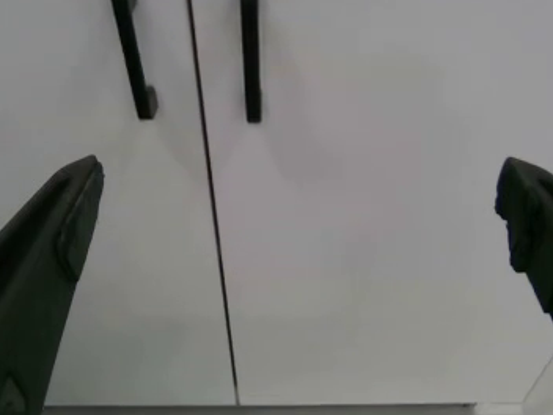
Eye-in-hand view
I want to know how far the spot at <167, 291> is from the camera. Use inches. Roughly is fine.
21 inches

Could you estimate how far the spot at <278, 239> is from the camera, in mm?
483 millimetres

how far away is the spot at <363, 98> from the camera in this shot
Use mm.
380 millimetres

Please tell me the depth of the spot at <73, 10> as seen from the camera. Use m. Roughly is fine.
0.33 metres

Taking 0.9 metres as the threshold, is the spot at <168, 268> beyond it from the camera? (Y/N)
N

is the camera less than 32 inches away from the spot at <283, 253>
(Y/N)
Y

